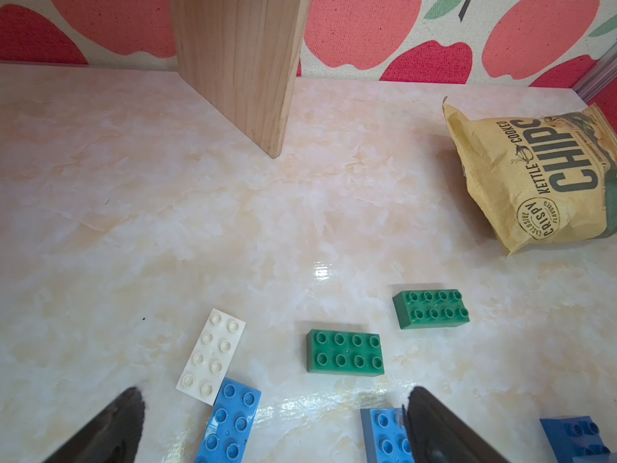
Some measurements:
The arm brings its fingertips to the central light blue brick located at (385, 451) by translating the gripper 8.1 centimeters right, 13.6 centimeters down and 5.7 centimeters forward.
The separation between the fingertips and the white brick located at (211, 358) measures 14.3 centimeters.
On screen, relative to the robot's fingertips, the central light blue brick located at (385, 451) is lower.
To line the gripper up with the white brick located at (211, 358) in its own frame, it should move 5.3 centimeters left and 9.0 centimeters down.
